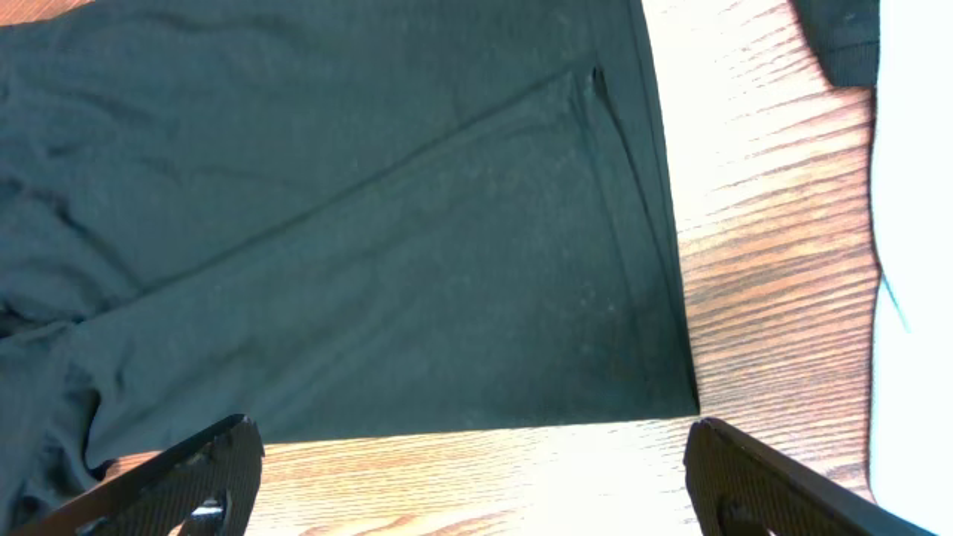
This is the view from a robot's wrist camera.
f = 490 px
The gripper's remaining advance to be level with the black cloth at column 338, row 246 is 0.200 m.
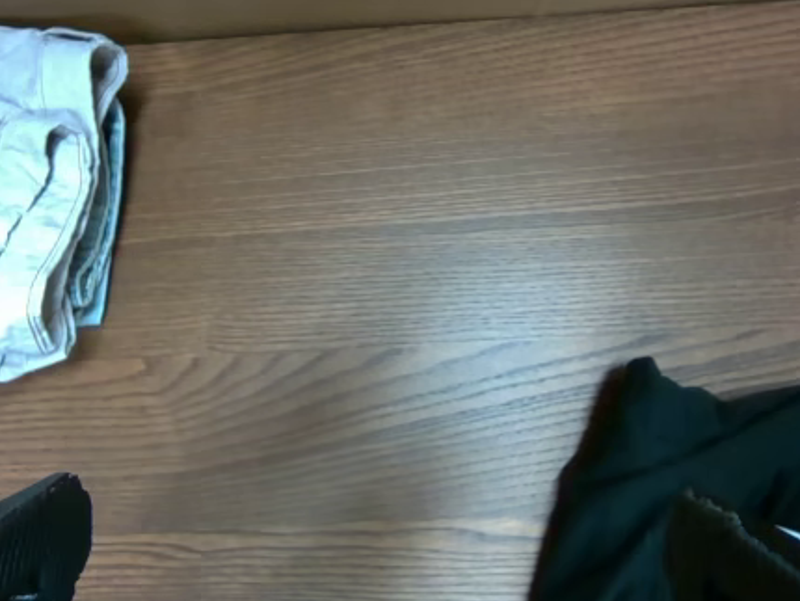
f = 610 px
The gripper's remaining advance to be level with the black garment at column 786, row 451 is 0.233 m.
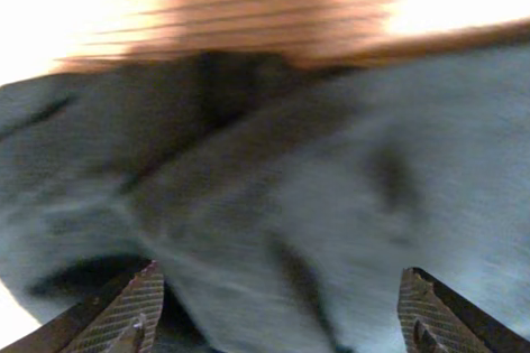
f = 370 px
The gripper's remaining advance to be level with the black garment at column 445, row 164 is 0.042 m.
